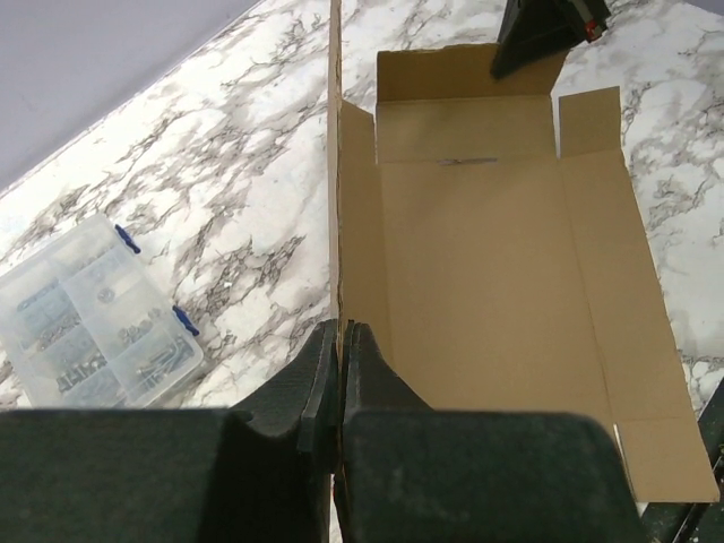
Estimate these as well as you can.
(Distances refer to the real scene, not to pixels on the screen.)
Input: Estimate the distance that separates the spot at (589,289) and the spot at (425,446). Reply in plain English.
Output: The distance of the spot at (589,289) from the spot at (425,446) is about 39.5 cm.
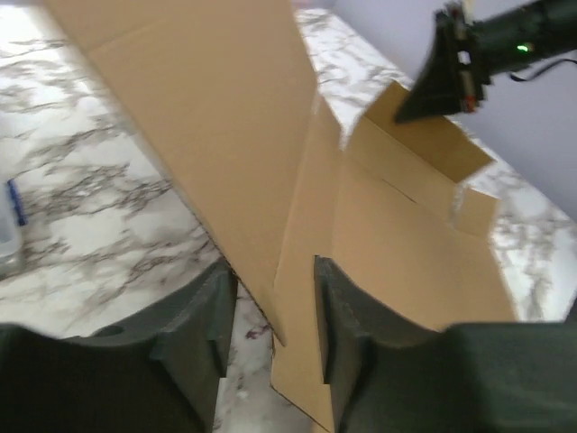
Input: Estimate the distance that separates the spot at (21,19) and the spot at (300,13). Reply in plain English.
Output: The distance of the spot at (21,19) from the spot at (300,13) is about 49.3 cm.
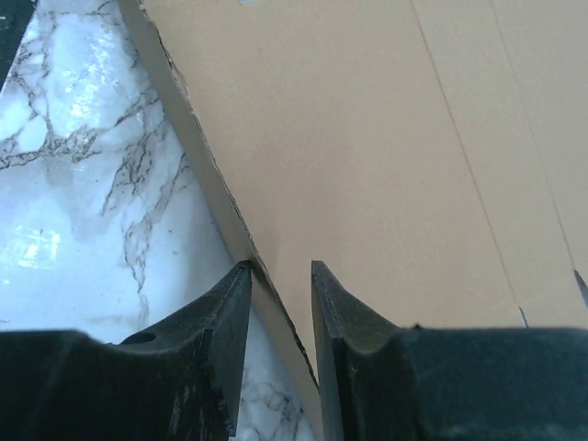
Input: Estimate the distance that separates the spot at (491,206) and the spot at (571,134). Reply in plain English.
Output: The distance of the spot at (491,206) from the spot at (571,134) is about 10.8 cm.
